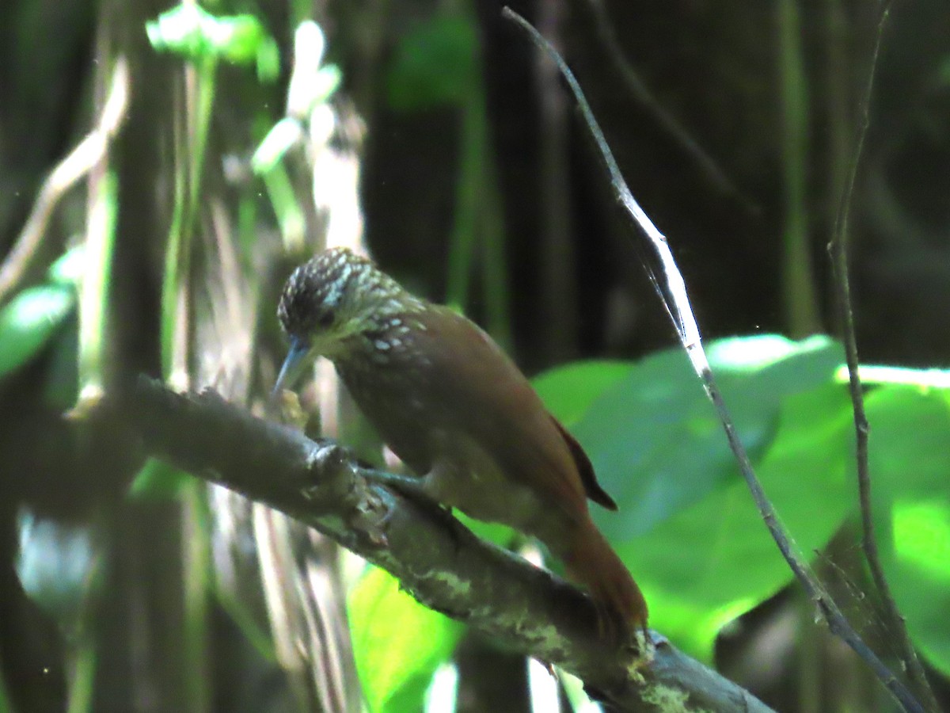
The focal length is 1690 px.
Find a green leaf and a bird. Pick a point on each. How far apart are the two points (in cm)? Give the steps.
Green leaf: pixel (700, 471), depth ≈ 59.6 cm
Bird: pixel (456, 418), depth ≈ 55.4 cm
Gap in the image plane ≈ 8.8 cm
Depth gap = 59.6 - 55.4 = 4.2 cm
Total distance = sqrt(gap in the image plane^2 + depth gap^2) = sqrt(8.8^2 + 4.2^2) = 9.8 cm
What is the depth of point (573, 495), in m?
0.565
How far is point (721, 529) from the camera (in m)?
0.627
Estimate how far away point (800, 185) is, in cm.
75.2
